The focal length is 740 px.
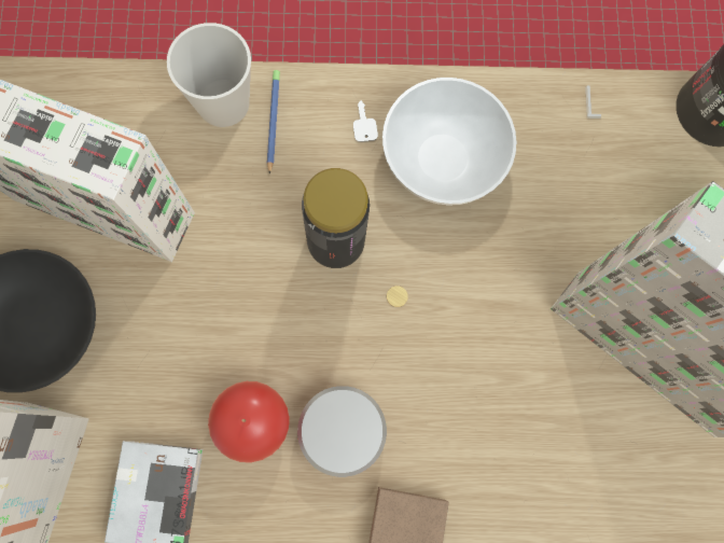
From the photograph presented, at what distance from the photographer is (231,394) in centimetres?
68.0

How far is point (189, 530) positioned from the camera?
702 mm

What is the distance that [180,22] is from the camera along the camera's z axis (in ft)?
4.995

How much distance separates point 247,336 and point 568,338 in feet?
1.082

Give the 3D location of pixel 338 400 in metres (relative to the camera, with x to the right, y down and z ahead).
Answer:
(-0.022, 0.123, 0.706)

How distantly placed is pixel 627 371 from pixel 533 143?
10.29 inches

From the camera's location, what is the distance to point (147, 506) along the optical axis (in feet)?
2.249

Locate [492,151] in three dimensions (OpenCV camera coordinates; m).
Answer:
(0.139, -0.128, 0.783)

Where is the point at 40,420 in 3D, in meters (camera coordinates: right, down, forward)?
(-0.265, 0.123, 0.611)

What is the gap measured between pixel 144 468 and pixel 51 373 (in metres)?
0.133

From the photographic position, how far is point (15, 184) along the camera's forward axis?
672mm

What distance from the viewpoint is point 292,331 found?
2.474ft

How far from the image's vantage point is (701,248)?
486mm

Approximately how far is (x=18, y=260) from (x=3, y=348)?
89 millimetres

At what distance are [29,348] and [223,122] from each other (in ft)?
0.990

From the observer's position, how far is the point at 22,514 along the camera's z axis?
623 mm

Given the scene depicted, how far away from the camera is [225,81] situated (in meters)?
0.807

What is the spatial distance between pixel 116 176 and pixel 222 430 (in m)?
0.247
